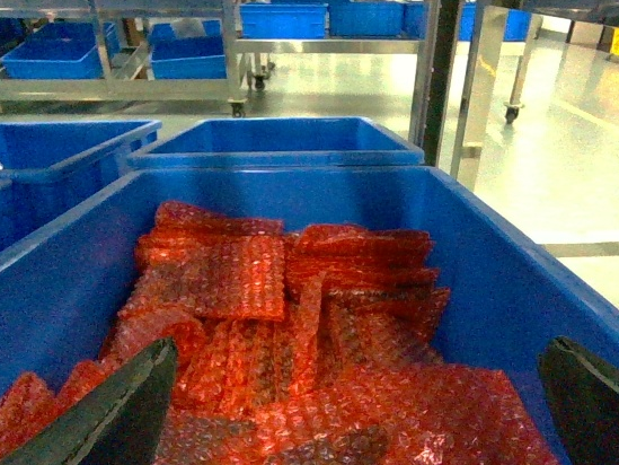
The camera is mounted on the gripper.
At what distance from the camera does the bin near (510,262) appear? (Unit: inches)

Maybe 12.0 inches.

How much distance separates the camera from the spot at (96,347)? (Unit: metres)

Around 0.368 metres.

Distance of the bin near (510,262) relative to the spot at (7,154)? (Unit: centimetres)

Estimated: 100.7 centimetres.

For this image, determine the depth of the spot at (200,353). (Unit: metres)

Estimated at 0.314 metres.

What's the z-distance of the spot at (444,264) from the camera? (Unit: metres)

It's roughly 0.435 metres from the lens.

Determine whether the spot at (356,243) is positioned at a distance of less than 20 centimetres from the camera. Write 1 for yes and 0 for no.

0

